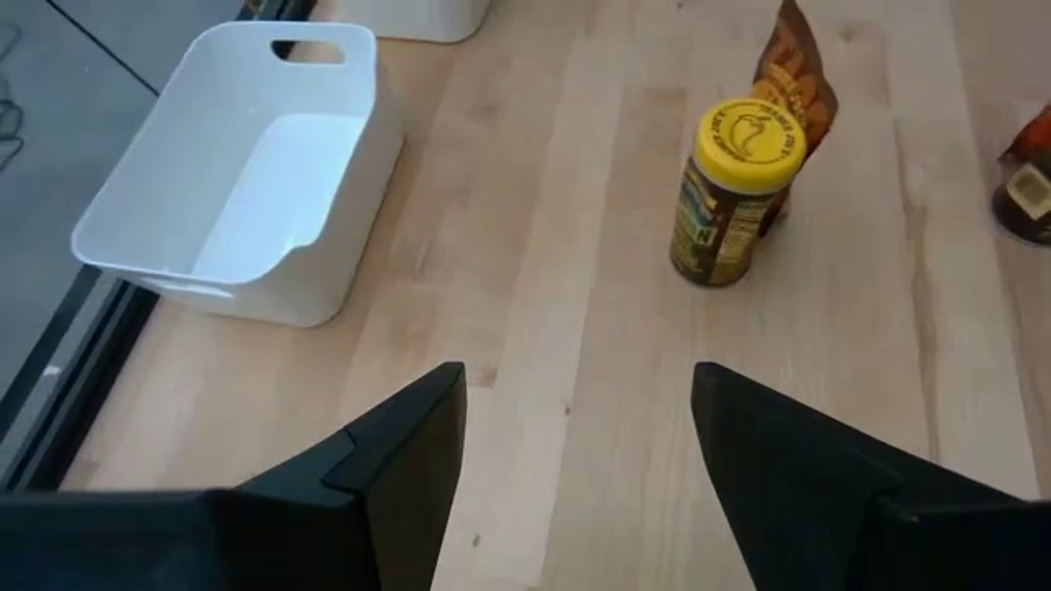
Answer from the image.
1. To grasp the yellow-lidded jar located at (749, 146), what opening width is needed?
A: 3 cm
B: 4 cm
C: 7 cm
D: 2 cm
B
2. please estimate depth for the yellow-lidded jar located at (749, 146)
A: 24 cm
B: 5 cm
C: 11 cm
A
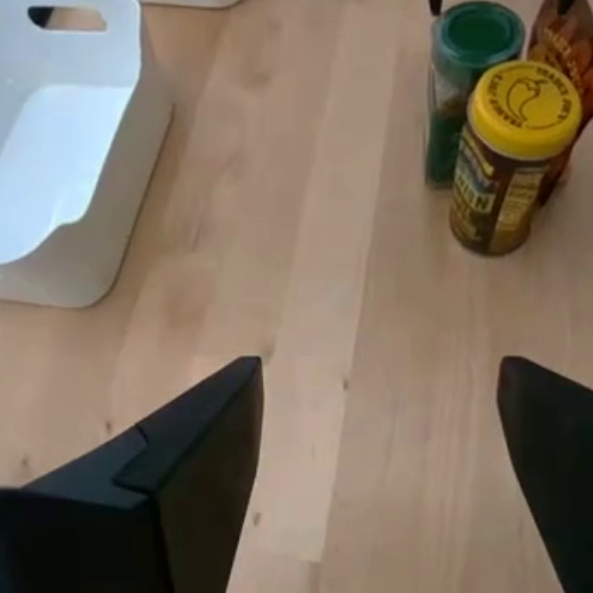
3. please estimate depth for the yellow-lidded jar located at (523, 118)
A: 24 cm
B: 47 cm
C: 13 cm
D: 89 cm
A
